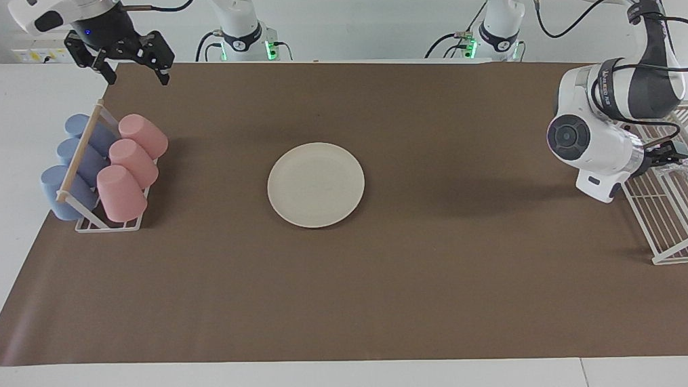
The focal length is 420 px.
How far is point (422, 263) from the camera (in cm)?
89.8
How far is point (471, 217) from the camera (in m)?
0.963
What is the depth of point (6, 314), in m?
0.818
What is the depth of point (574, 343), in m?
0.803
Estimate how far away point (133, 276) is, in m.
0.867
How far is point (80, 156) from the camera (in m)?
0.843
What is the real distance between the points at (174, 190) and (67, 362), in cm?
37.8
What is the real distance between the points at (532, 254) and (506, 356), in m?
0.224
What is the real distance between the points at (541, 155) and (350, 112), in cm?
50.9
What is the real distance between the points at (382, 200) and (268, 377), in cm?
42.7
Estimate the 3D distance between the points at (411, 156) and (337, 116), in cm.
23.2
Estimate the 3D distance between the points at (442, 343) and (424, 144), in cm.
47.4
